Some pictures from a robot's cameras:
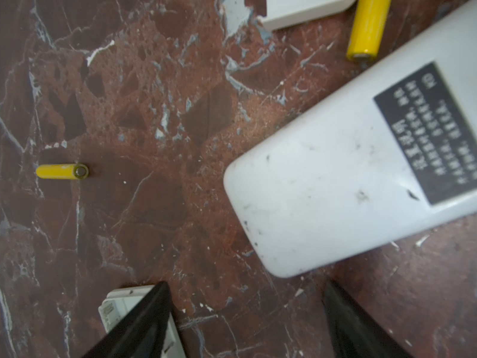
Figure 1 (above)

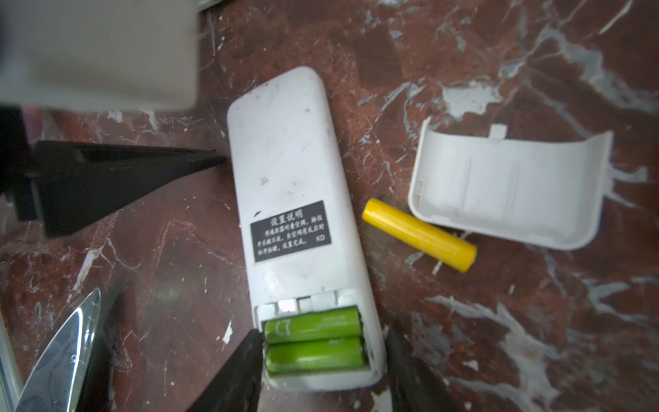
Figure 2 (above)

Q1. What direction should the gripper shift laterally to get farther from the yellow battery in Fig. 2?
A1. left

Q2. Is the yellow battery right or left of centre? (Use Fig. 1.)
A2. right

